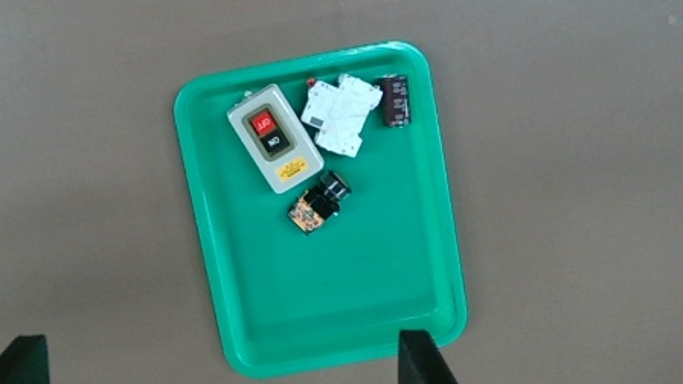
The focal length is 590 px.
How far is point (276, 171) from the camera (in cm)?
58.5
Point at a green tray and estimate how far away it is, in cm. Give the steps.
Location: (325, 297)
Edge pixels: (296, 60), (351, 361)
Size in the image = √((351 - 296)² + (361 - 60)²) = 306 px
Physical size ≈ 33.0 cm
Depth = focal length · physical size / size in the image = 590 · 33.0 / 306 = 63.6 cm
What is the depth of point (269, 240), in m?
0.64
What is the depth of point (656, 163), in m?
0.63
